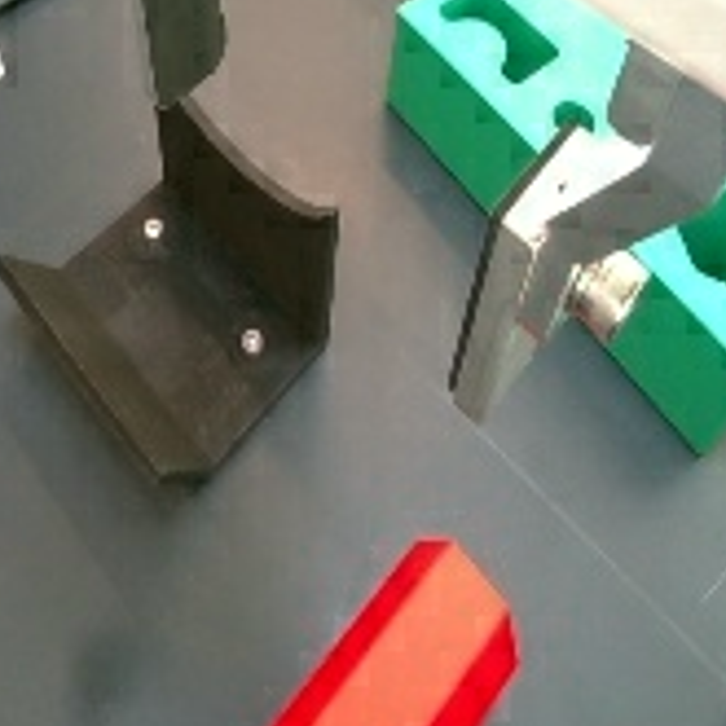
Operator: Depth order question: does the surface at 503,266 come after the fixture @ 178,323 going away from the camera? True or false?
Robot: false
